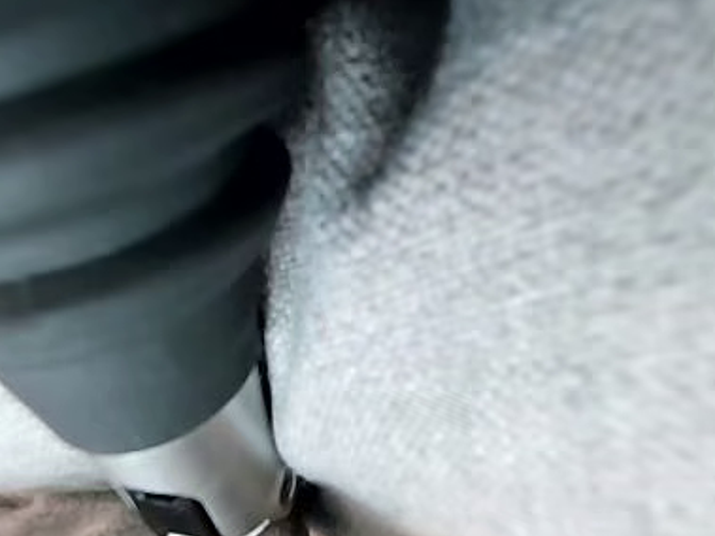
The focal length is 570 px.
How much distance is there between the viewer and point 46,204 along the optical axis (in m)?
0.059

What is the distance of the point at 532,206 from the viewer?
0.285ft

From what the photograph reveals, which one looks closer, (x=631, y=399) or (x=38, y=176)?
(x=38, y=176)

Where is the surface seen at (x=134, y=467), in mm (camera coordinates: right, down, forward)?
(-34, 30, 85)

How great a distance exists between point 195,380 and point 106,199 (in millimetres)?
30

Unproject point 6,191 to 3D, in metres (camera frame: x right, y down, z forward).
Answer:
(-0.036, -0.008, 0.057)

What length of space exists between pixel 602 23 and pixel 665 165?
0.021 m

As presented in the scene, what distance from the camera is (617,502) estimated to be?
0.279 ft

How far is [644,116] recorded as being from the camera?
75 mm

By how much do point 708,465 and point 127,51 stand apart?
0.083m

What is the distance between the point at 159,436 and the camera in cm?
8.1

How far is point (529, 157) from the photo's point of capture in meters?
0.086

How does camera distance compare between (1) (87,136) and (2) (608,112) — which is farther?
(2) (608,112)

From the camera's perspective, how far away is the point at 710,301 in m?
0.071

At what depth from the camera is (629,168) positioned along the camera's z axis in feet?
0.252

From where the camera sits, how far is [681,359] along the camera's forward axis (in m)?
0.074

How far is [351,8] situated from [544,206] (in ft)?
0.133

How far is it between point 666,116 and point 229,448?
0.077m

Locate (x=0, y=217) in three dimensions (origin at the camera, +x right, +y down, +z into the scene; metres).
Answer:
(-0.038, -0.005, 0.059)

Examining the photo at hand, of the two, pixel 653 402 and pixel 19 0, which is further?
pixel 653 402

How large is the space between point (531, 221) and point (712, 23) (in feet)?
0.108
